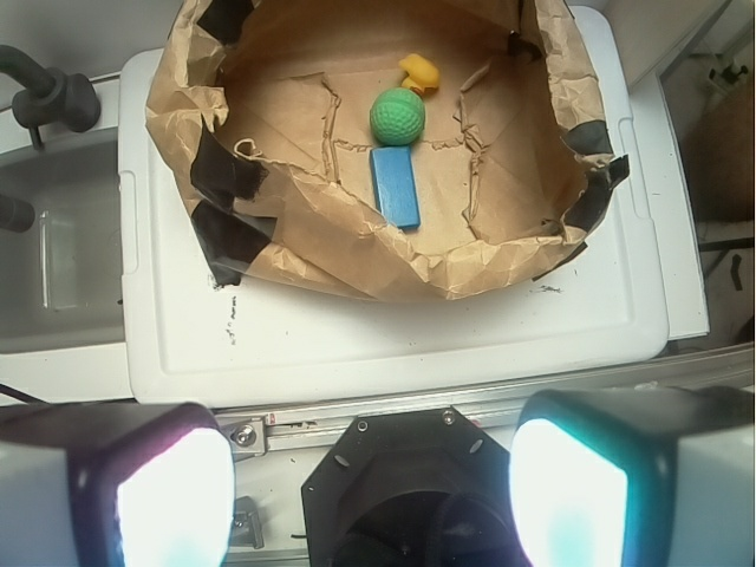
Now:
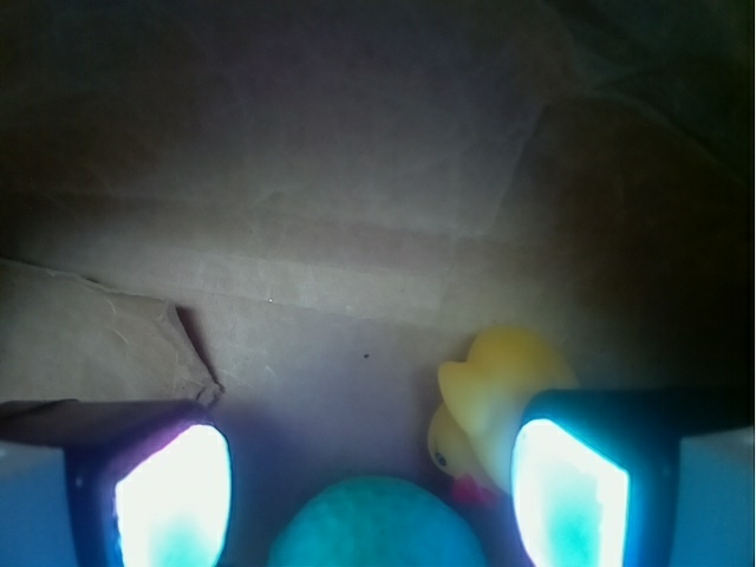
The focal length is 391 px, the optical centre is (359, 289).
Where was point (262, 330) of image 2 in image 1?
[347, 77]
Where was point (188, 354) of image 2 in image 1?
[328, 89]
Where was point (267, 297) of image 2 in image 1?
[346, 69]
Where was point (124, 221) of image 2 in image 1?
[300, 59]
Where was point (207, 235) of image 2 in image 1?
[325, 57]
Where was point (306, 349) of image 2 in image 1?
[359, 79]
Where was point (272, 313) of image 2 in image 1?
[348, 72]
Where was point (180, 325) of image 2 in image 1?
[324, 82]
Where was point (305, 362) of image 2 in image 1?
[360, 83]
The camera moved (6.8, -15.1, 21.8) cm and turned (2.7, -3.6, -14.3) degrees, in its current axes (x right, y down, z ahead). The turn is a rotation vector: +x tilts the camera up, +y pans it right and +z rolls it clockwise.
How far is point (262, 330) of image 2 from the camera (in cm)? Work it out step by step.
Match in image 1: (347, 77)
Lens distortion: small
Without the rotation = (347, 77) rotated by (-2.7, 3.6, 14.3) degrees = (421, 106)
Shift in y = 106 − 330 = -224 px
Pixels from centre = 106 − 289 = -183 px
Depth = (focal length × move down − pixels from centre × move ahead) ÷ shift = (391 × (-15.1) − (-183) × 21.8) ÷ (-224) = (-5904.1 − (-3989.4)) ÷ (-224) = -1914.7 ÷ (-224) = 8.5 cm
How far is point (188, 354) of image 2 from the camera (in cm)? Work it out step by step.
Match in image 1: (328, 89)
Lens distortion: small
Without the rotation = (328, 89) rotated by (-2.7, 3.6, 14.3) degrees = (400, 113)
Shift in y = 113 − 354 = -241 px
Pixels from centre = 113 − 289 = -176 px
Depth = (focal length × move down − pixels from centre × move ahead) ÷ shift = (391 × (-15.1) − (-176) × 21.8) ÷ (-241) = (-5904.1 − (-3836.8)) ÷ (-241) = -2067.3 ÷ (-241) = 8.6 cm
